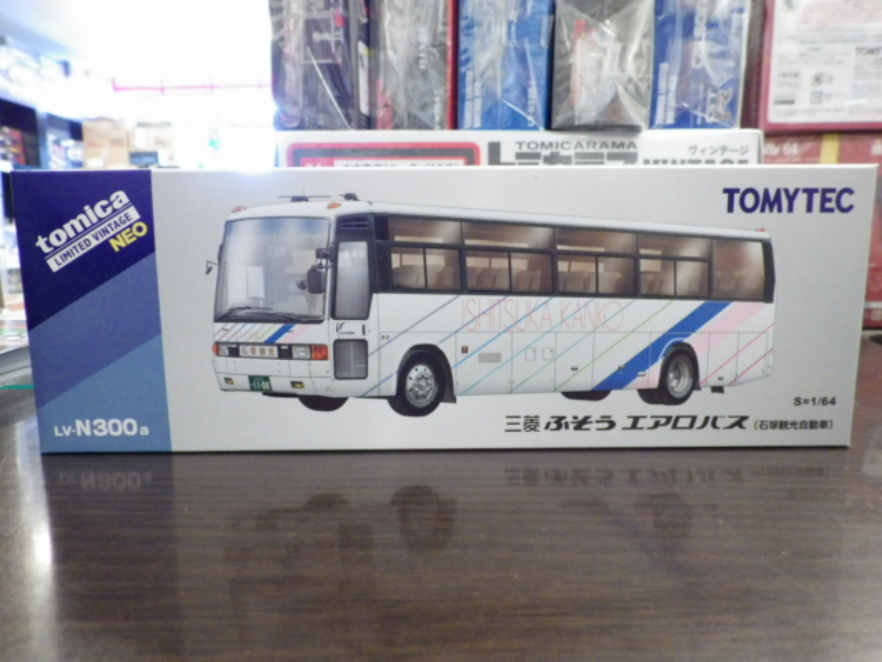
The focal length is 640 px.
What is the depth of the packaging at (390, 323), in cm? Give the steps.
Edges: (27, 307), (862, 307)
True span ≈ 24.5 cm
Span in the image = 862 - 27 = 835 px
Distance from the camera = focal length · true span / span in the image = 640 · 24.5 / 835 = 18.8 cm
